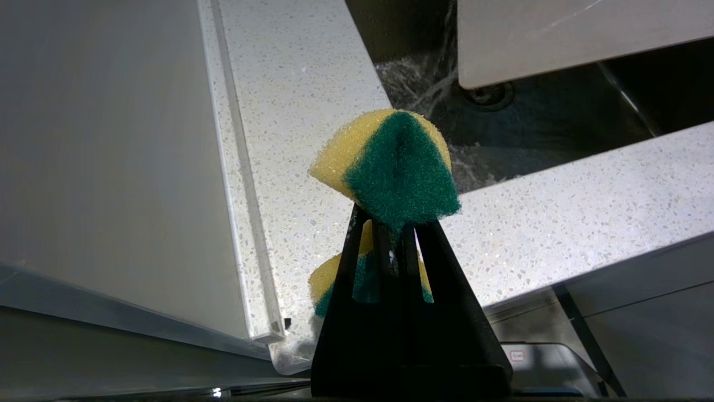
Query: How far away from the viewer does the spot at (x=485, y=132) sit? Roughly is fine. Don't use digits.
Result: twenty-five inches
Query: Tell me which of the spot at (x=239, y=188) and the spot at (x=355, y=94) sits nearer to the lens.
Result: the spot at (x=239, y=188)
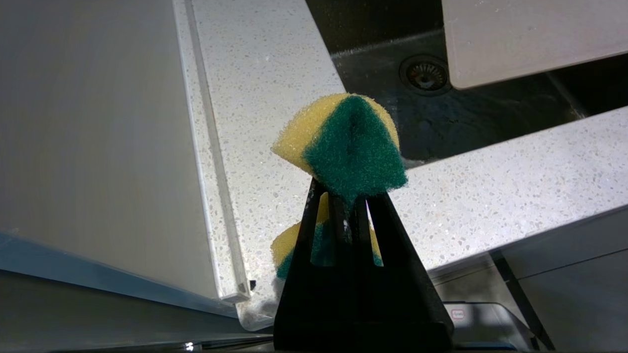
Query: How far away from the viewer does the spot at (x=276, y=114) sit? Roughly is fine. Don't use digits.
Result: fifteen inches
Query: Tell me which of the spot at (x=397, y=115) and the spot at (x=245, y=257) sits nearer to the lens.
Result: the spot at (x=245, y=257)
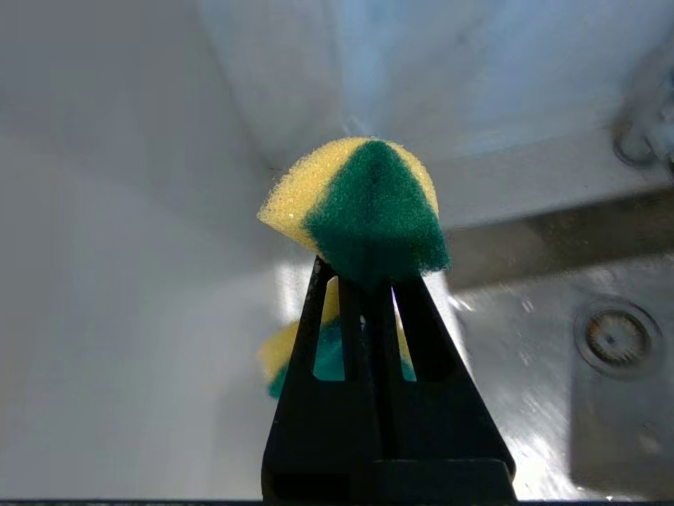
Query: How far away from the viewer does the spot at (x=575, y=358) sit? Roughly is fine. Don't use digits.
Result: twenty-six inches
Query: Tell me which of the spot at (x=298, y=147) and the spot at (x=448, y=46) sits nearer to the lens.
Result: the spot at (x=448, y=46)
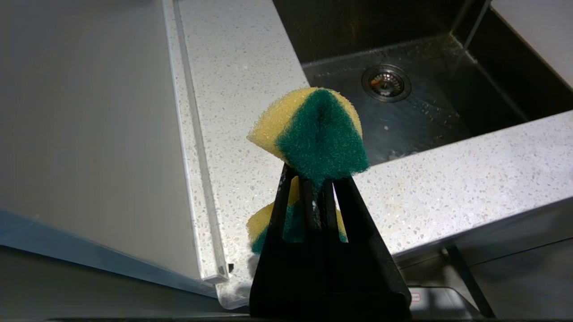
Query: How far away from the viewer does the spot at (x=470, y=131) sit? Roughly is fine. Don't use digits.
Result: twenty-five inches
Query: Tell me which of the spot at (x=214, y=298) and the spot at (x=203, y=38) sits nearer to the lens.
Result: the spot at (x=214, y=298)
